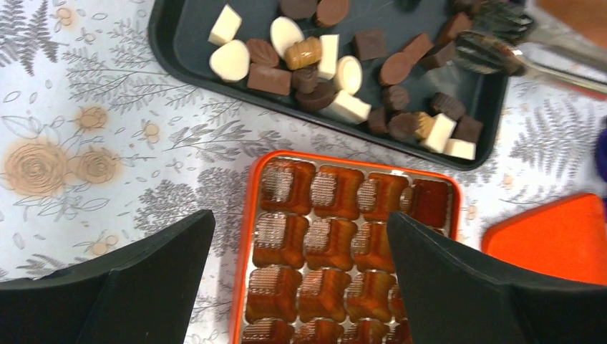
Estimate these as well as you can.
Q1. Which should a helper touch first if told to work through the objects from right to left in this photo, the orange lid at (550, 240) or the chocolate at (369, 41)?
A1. The orange lid

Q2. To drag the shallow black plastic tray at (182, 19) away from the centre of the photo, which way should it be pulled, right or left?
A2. Left

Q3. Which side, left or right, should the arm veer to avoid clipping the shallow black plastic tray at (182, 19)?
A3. Right

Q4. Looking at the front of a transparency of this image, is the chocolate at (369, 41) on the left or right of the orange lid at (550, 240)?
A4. Left

